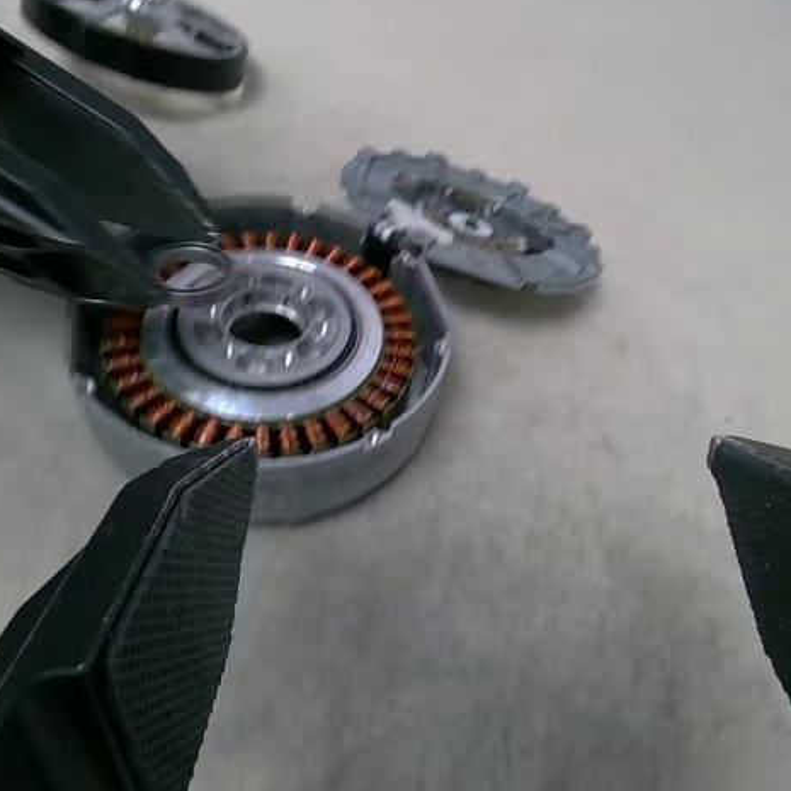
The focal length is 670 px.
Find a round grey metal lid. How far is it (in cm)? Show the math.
Position in the image: (477, 225)
Edges: (343, 176), (601, 268)
Size in pixels = √((601 - 343)² + (268 - 176)²) = 274 px
True size ≈ 6.7 cm
Distance from the camera = focal length · true size / size in pixels = 670 · 6.7 / 274 = 16.4 cm
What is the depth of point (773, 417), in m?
0.162
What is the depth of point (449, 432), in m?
0.142
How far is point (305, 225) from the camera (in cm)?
14.8
